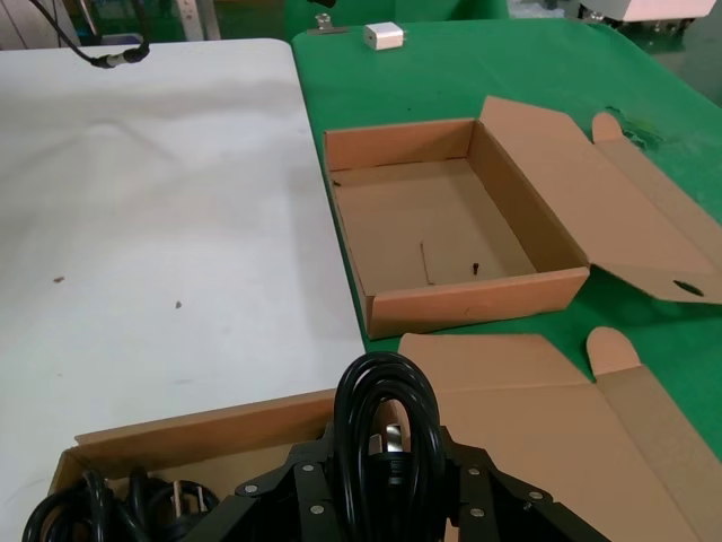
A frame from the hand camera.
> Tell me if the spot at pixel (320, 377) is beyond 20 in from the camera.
no
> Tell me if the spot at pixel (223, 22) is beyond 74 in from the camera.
yes
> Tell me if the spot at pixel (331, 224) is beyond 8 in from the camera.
yes
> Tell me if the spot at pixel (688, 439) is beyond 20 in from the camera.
no
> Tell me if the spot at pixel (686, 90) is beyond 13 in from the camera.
yes
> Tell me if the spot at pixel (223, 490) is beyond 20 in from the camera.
no
